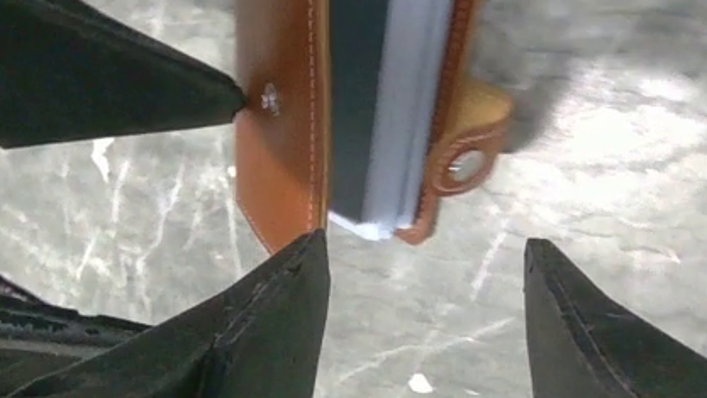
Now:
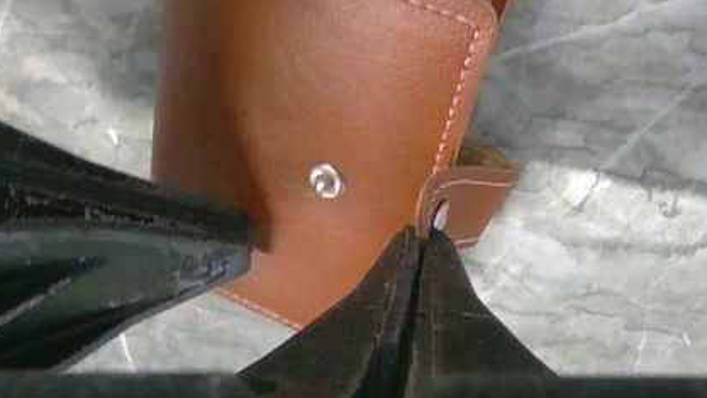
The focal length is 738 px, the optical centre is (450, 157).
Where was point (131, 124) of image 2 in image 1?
hidden
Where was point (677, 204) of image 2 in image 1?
[644, 121]
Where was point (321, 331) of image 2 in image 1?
on the gripper
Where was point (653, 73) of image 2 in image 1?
[608, 3]
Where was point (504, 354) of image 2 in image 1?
on the gripper
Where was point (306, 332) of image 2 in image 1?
on the gripper
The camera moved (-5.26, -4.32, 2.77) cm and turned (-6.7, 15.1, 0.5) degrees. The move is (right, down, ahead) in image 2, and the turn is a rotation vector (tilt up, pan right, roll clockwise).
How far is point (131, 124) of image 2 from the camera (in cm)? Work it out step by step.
Match in image 1: hidden, so can't triangulate
Depth by eye ≈ 20.5 cm
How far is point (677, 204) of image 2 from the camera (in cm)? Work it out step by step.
Match in image 1: (644, 121)
Lens distortion: small
Without the rotation = (644, 121) rotated by (6.7, -15.1, -0.5) degrees = (445, 35)
Disparity in x = 445 - 677 = -232 px
Pixels from centre = 445 - 450 = -5 px
Depth = (focal length · move right - pixels from centre · move ahead) / disparity = (738 · (-5.26) - (-5) · 2.77) / (-232) = (-3881.88 - (-13.85)) / (-232) = -3868.03 / (-232) = 16.7 cm
